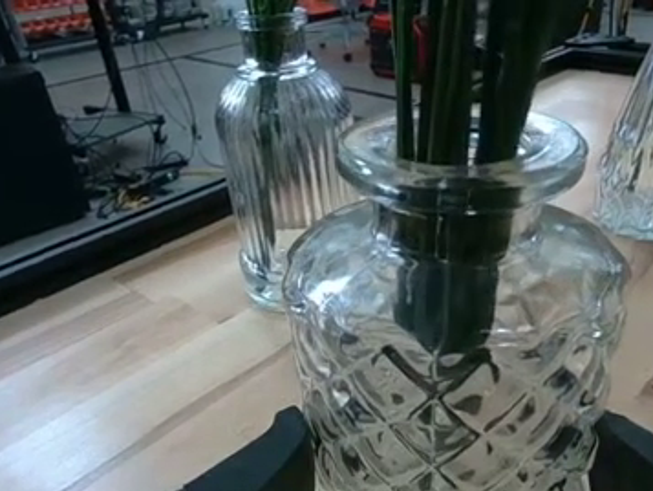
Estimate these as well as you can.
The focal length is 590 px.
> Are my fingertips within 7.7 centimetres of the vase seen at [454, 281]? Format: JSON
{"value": true}
